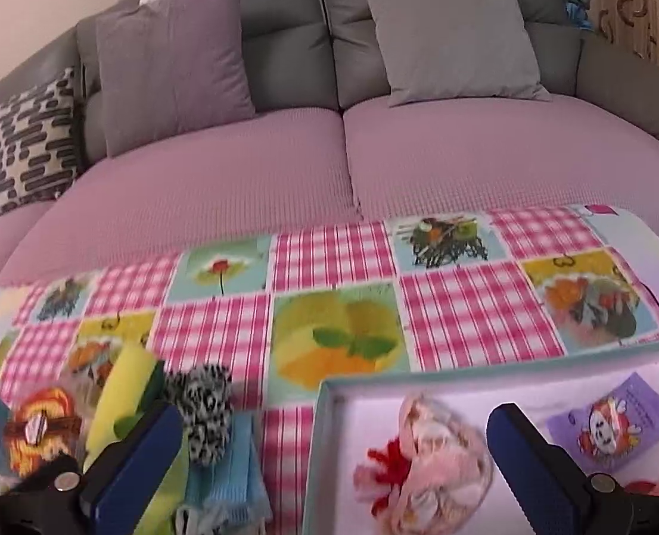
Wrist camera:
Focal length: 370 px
What's the length of the vector from the surface at <431, 274> to the surface at <251, 131>?
Answer:
~0.553 meters
Does the surface at <446, 55> sit beyond the 2 meters mark from the camera?
Answer:
No.
Tell me how far into the scene the surface at <328, 320> sits, measured from the camera.
Answer:
Looks like 0.317 meters.
Tell me the depth offset from the surface at <524, 382> to the surface at <251, 131>.
Answer:
By about 0.503 meters.
Estimate the distance between the camera and the surface at <509, 518>.
Answer:
The camera is 0.164 meters from the surface at <509, 518>.
